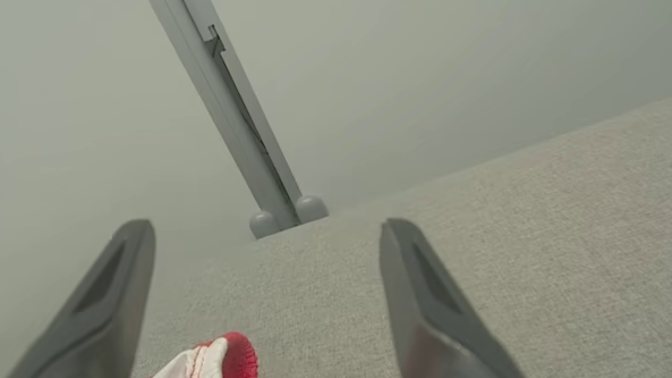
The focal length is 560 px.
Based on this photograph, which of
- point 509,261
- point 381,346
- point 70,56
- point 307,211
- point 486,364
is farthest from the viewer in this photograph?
point 307,211

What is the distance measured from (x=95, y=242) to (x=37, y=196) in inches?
4.23

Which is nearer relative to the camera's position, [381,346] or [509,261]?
[381,346]

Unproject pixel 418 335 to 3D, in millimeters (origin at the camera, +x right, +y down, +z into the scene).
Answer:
(12, 22, 87)

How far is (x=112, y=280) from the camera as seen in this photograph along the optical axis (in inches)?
3.36

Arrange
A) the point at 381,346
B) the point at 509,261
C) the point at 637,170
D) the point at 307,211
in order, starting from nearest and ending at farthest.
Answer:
the point at 381,346 < the point at 509,261 < the point at 637,170 < the point at 307,211

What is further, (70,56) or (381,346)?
(70,56)

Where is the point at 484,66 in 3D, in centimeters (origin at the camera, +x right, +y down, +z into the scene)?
(17.5, -14.7, 70.1)

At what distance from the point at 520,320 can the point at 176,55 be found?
54.8 cm

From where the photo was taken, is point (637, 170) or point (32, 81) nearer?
point (637, 170)

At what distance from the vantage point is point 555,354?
255mm

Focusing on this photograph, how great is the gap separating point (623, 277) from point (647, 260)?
15mm

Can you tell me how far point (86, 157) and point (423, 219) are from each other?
0.54 meters

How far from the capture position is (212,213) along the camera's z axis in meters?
0.79

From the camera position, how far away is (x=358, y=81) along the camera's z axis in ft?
2.31

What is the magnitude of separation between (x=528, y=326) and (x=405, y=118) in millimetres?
481

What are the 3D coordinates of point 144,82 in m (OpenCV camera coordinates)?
(-0.248, -0.138, 0.698)

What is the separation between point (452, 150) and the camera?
75.1 cm

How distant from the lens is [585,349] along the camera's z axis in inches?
9.94

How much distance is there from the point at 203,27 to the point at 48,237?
407mm

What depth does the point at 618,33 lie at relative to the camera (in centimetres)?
68.6

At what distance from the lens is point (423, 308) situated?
0.292 feet

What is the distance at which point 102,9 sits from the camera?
0.65 meters
